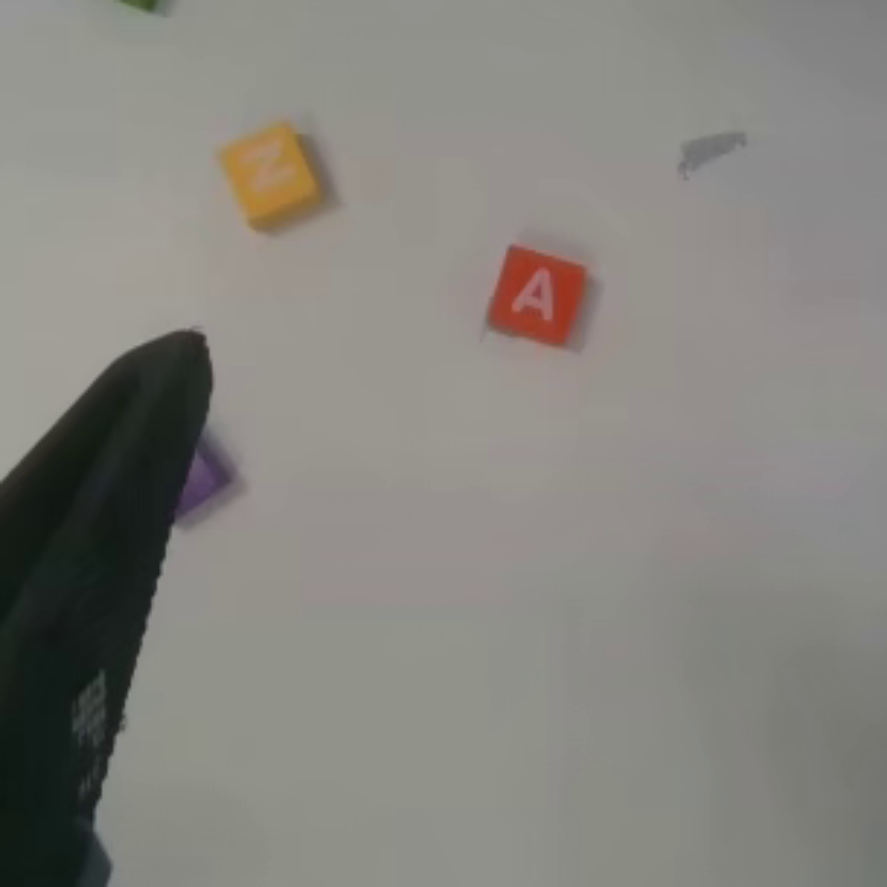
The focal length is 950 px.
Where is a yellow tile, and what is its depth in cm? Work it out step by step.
Location: (266, 164)
Edges: (252, 134), (288, 213)
Size in pixels = sqrt((288 - 252)^2 + (213 - 134)^2) = 87 px
Physical size: about 3.2 cm
Distance = focal length * physical size / size in pixels = 950 * 3.2 / 87 = 34.9 cm
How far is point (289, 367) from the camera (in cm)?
35.7
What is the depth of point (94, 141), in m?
0.36
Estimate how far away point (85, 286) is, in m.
0.36
